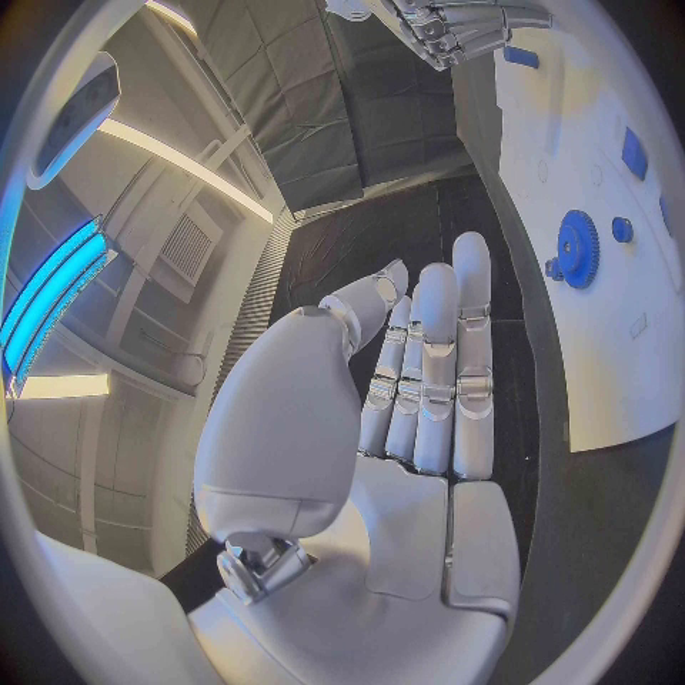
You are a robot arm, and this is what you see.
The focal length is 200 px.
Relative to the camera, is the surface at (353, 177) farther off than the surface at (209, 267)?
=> no
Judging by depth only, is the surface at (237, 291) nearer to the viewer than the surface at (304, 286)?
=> no
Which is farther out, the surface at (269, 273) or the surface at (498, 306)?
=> the surface at (269, 273)
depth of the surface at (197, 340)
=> 5 feet
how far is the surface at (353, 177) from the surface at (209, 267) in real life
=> 5 feet
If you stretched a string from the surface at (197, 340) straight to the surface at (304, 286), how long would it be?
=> 4 feet
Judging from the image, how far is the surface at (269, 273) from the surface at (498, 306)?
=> 5 feet
